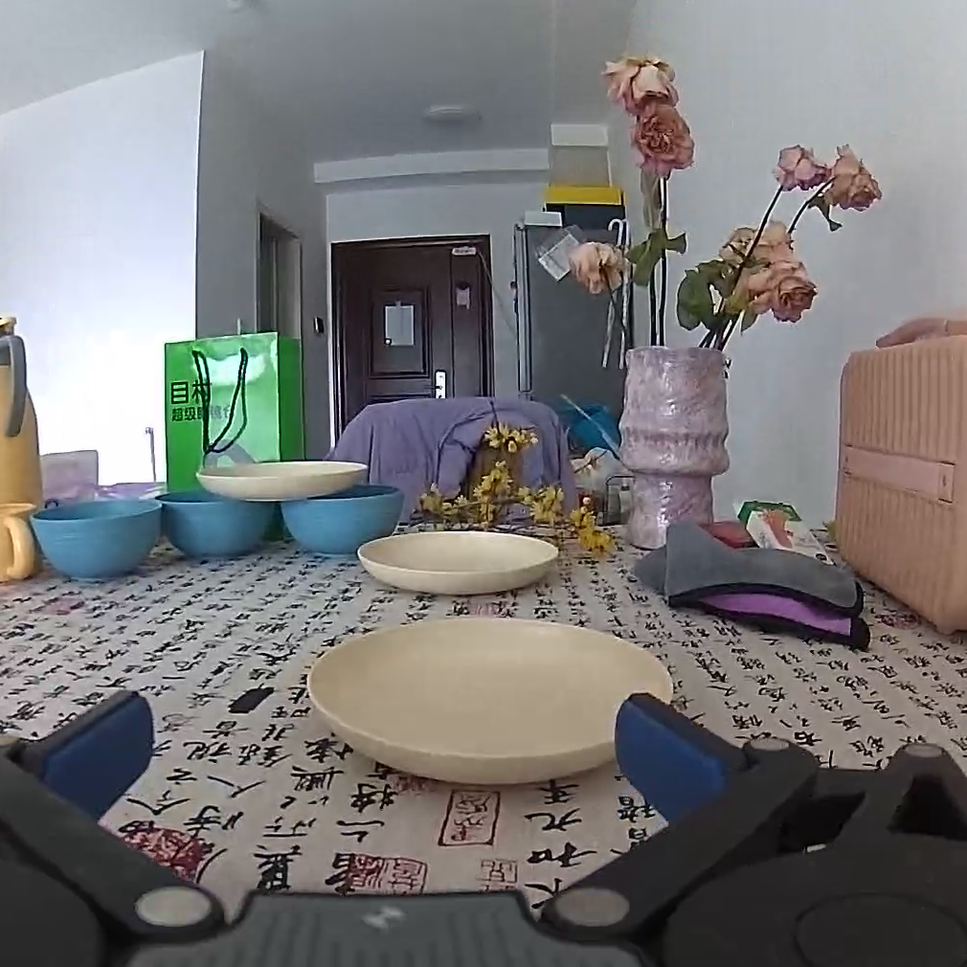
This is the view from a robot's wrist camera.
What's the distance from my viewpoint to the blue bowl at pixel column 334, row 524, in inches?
around 30in

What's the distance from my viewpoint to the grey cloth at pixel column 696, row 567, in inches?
around 21in

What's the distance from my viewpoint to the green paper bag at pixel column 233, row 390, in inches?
around 35in

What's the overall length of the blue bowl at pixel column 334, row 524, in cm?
around 13cm

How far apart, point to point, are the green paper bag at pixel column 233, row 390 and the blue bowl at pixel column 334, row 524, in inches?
around 10in

